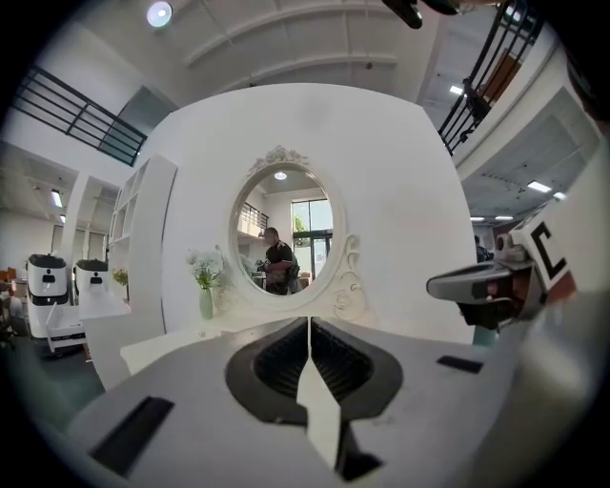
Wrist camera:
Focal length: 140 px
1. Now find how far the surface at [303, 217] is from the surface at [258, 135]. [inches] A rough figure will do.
Straight line: 25 inches.
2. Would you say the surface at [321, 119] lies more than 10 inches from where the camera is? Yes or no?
Yes
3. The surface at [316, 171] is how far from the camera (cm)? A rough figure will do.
About 55 centimetres.
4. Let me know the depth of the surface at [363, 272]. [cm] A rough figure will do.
About 52 centimetres.
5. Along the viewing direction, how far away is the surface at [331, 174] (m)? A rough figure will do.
About 0.60 metres.
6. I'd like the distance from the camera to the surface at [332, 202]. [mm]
Estimated at 521 millimetres.
